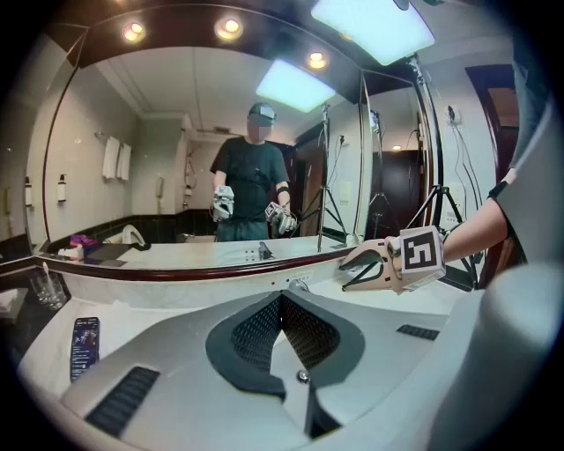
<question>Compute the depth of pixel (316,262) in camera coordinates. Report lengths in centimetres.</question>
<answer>45.8</answer>
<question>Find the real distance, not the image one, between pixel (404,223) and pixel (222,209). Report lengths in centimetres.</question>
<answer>106.5</answer>
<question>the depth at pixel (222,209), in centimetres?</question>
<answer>60.0</answer>
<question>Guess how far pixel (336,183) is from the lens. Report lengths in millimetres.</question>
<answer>1029</answer>
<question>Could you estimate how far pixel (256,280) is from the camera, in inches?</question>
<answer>14.6</answer>
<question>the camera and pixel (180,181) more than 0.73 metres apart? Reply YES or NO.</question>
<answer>YES</answer>
